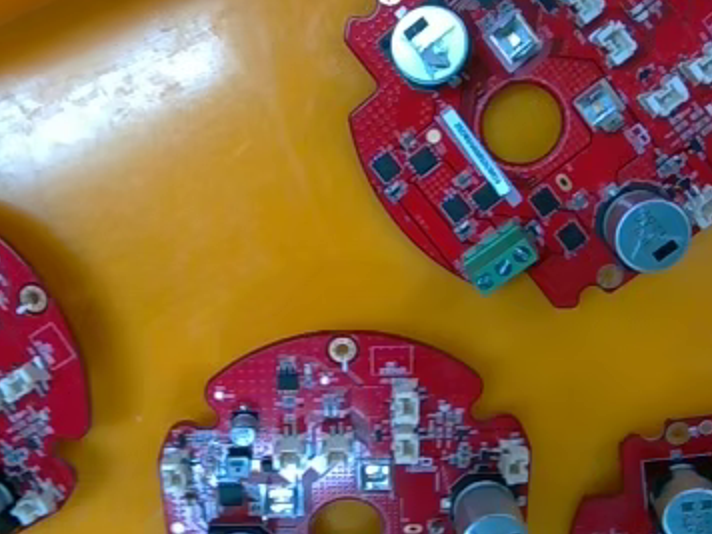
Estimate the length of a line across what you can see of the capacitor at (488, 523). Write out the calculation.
Actual size ≈ 1.5 cm
Endpoints: (456, 532), (520, 516)
Size in pixels = √((520 − 456)² + (532 − 516)²) = 66 px
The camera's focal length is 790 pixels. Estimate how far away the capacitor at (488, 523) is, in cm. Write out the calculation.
Distance from the camera = focal length × actual size ÷ size in pixels = 790 × 1.5 ÷ 66 = 18.0 cm
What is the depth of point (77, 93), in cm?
18.4
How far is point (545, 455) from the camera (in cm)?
20.5
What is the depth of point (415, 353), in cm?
18.3
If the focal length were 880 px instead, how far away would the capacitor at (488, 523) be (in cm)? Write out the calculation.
Distance from the camera = focal length × actual size ÷ size in pixels = 880 × 1.5 ÷ 66 = 20.0 cm
